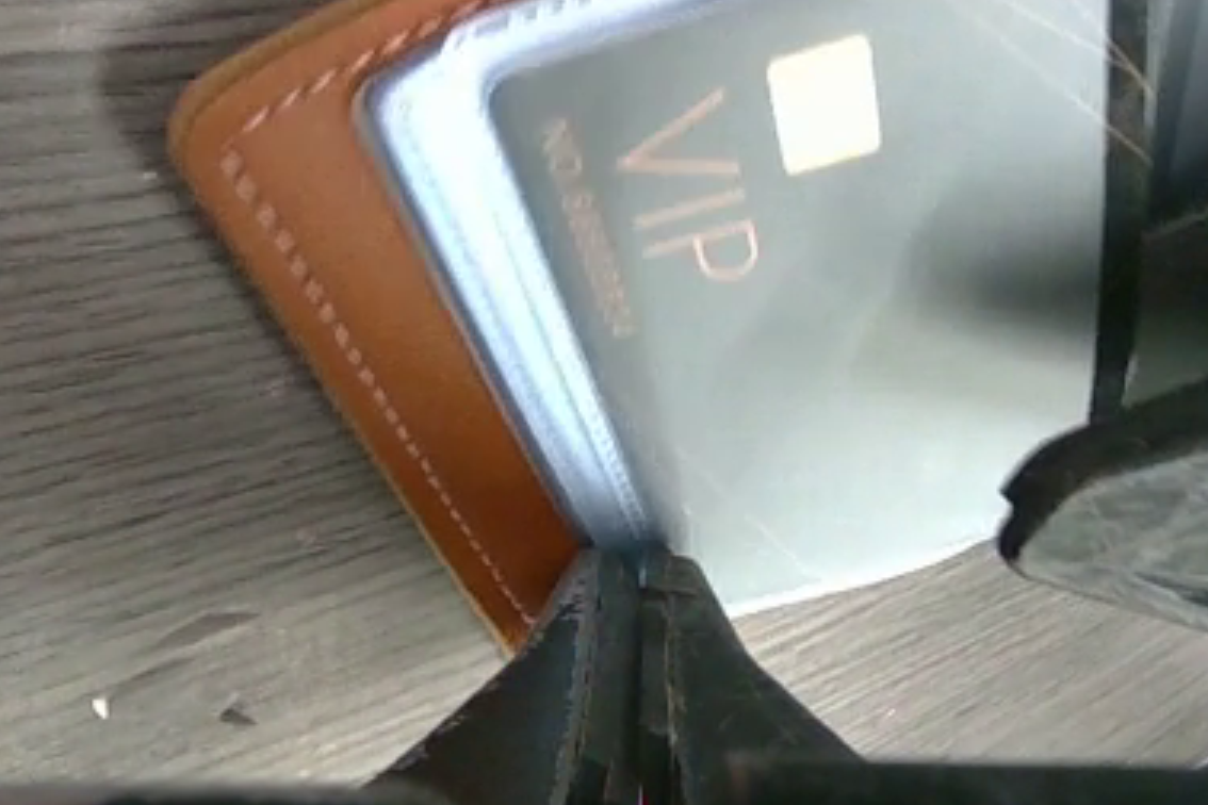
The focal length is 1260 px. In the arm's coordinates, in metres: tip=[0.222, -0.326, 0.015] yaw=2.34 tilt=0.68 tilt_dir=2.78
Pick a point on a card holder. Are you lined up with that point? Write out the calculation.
Card holder: at (276, 148)
Spot straight below the gripper: (603, 547)
Gap right in the picture ≈ -0.034 m
Gap up in the picture ≈ 0.062 m
Picture right, in the arm's axes = (cos(yaw), sin(yaw)) = (cos(2.34), sin(2.34)) = (-0.696, 0.718)
Picture up, in the arm's axes = (-sin(yaw), cos(yaw)) = (-0.718, -0.696)
Move = gap right × picture right + gap up × picture up = -0.034 × (-0.696, 0.718) + 0.062 × (-0.718, -0.696) = (-0.021, -0.068) m
Goal = tip + move = (0.222, -0.326) + (-0.021, -0.068) = (0.201, -0.394) m
Length of the move = √((-0.021)² + (-0.068)²) = 0.071 m
Lined up (within 0.02 m)? 0.071 ≥ 0.02, so no
